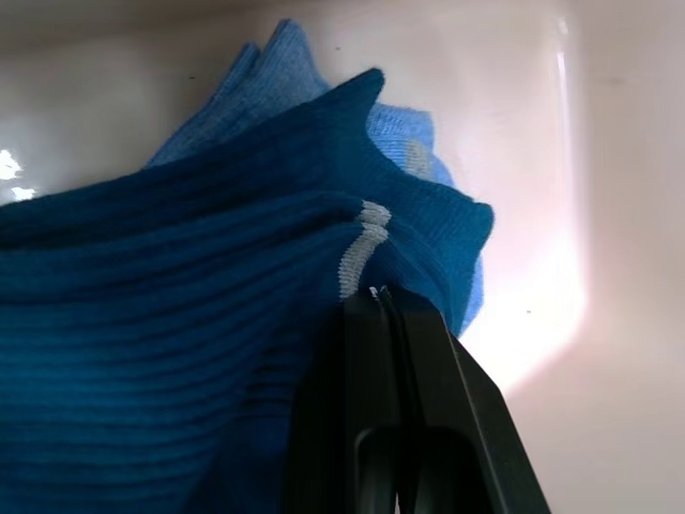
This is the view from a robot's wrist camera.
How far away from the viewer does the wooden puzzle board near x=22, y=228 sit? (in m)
I can't spot any wooden puzzle board.
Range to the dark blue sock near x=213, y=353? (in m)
~0.076 metres
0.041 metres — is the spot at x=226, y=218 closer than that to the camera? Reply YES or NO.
NO
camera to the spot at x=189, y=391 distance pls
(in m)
~0.075 metres
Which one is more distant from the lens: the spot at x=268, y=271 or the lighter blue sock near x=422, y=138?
the lighter blue sock near x=422, y=138
